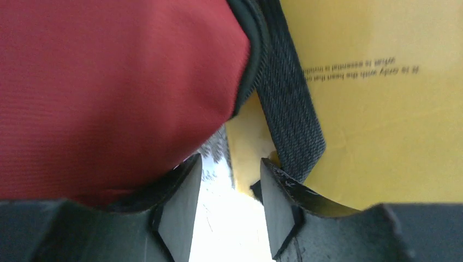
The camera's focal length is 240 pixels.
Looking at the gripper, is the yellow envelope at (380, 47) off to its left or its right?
right

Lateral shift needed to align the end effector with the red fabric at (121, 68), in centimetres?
left: 4.9

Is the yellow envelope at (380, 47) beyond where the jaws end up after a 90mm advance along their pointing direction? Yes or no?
No.

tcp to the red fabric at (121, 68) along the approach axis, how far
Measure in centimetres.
1.0

